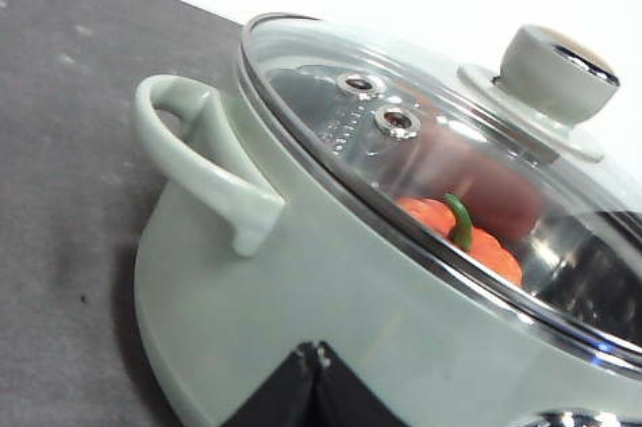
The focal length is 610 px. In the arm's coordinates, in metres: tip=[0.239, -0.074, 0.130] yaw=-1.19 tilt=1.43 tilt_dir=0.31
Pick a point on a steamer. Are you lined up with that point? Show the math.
Steamer: at (304, 304)
Where the gripper would land if it went straight down: below the picture
Offset right in the picture: about 0.009 m
Offset up in the picture: about 0.054 m
Picture right, in the arm's axes = (cos(yaw), sin(yaw)) = (cos(-1.19), sin(-1.19)) = (0.372, -0.928)
Picture up, in the arm's axes = (-sin(yaw), cos(yaw)) = (0.928, 0.372)
Move = offset right * picture right + offset up * picture up = 0.009 * (0.372, -0.928) + 0.054 * (0.928, 0.372) = (0.053, 0.012) m
Target = tip + move = (0.239, -0.074) + (0.053, 0.012) = (0.292, -0.062) m
Length of the move = sqrt(0.053^2 + 0.012^2) = 0.054 m
Lined up (within 0.02 m)? 0.054 >= 0.02, so no
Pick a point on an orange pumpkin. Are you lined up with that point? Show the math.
Orange pumpkin: at (472, 238)
Where the gripper would land if it went straight down: below the picture
Offset right in the picture: about 0.093 m
Offset up in the picture: about 0.150 m
Picture right, in the arm's axes = (cos(yaw), sin(yaw)) = (cos(-1.19), sin(-1.19)) = (0.372, -0.928)
Picture up, in the arm's axes = (-sin(yaw), cos(yaw)) = (0.928, 0.372)
Move = offset right * picture right + offset up * picture up = 0.093 * (0.372, -0.928) + 0.150 * (0.928, 0.372) = (0.174, -0.031) m
Target = tip + move = (0.239, -0.074) + (0.174, -0.031) = (0.413, -0.105) m
Length of the move = sqrt(0.174^2 + (-0.031)^2) = 0.177 m
Lined up (within 0.02 m)? 0.177 >= 0.02, so no
